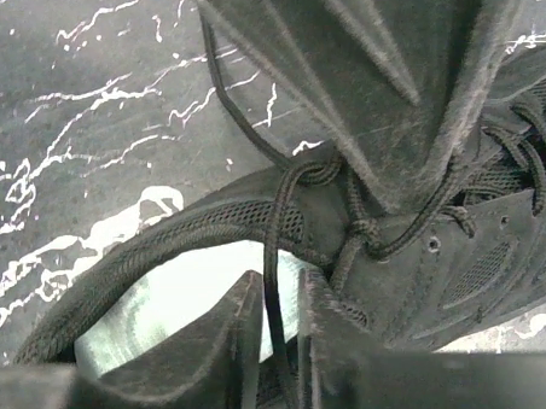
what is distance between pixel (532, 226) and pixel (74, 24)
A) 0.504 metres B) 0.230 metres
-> B
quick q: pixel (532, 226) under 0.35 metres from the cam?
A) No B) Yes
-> B
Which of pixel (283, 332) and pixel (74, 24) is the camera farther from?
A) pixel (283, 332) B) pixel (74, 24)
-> B
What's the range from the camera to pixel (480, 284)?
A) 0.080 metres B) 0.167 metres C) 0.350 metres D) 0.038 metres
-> B
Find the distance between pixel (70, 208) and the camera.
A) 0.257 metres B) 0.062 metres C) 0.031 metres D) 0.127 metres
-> A
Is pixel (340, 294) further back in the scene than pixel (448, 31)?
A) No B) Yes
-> B
